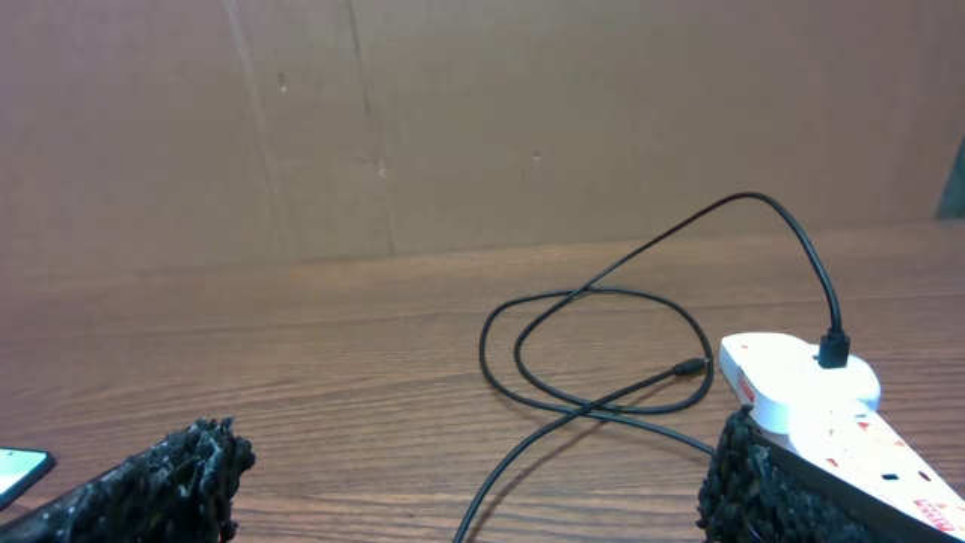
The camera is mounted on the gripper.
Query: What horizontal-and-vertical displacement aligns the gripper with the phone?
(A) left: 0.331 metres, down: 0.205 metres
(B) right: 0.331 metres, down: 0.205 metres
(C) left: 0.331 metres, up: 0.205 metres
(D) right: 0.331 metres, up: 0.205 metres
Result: (A)
